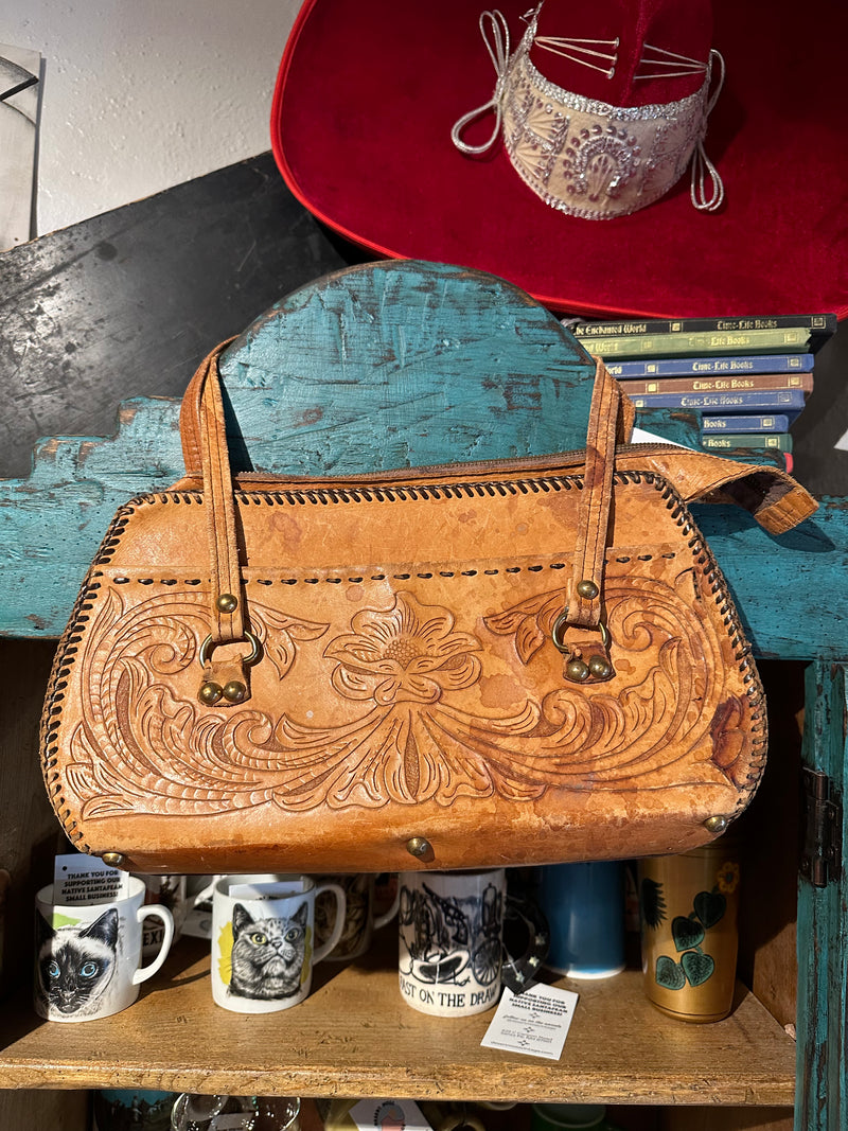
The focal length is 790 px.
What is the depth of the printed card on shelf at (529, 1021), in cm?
73.1
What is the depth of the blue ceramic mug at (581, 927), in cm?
83.7
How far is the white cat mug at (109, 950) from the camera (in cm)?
73.9
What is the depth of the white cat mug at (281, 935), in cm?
76.3
